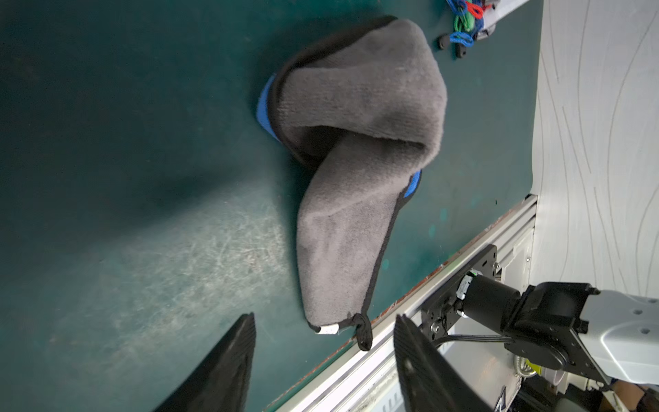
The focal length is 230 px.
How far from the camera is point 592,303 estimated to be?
0.784ft

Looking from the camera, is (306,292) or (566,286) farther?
(566,286)

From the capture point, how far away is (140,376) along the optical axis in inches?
5.64

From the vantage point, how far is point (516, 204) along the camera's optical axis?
44.6 centimetres

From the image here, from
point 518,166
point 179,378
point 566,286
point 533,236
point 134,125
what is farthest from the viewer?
point 533,236

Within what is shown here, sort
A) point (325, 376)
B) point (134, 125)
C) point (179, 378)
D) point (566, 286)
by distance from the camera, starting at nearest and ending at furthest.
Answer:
point (134, 125) → point (179, 378) → point (325, 376) → point (566, 286)

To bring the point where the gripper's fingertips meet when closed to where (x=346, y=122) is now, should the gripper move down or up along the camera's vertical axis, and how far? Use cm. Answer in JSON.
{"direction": "up", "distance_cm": 9.4}

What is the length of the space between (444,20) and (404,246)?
23.1 centimetres

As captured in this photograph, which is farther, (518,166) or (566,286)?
(518,166)

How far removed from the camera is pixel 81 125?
0.368ft

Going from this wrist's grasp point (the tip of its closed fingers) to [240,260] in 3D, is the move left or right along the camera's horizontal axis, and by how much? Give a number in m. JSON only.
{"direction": "left", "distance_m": 0.063}

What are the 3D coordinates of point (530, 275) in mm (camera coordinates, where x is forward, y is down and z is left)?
(559, 168, -494)

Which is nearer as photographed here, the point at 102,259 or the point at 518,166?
the point at 102,259

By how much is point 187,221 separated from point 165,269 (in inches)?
1.19

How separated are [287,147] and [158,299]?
12.1 cm

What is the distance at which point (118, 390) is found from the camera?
5.45 inches

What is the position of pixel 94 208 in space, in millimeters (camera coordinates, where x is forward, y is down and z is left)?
(119, 3, 121)

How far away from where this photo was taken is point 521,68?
362 mm

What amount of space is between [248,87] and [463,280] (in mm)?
368

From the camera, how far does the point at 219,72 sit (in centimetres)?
14.1

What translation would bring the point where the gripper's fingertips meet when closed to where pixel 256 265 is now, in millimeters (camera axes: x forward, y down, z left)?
(79, -5, 53)

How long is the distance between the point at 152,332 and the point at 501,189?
1.595ft

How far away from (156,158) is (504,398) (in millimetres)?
949

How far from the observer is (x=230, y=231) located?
160 mm

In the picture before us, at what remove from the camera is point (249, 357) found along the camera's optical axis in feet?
0.299

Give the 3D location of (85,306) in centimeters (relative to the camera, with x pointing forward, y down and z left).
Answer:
(12.4, 5.3, 13.0)

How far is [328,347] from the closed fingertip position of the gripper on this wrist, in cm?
16.0
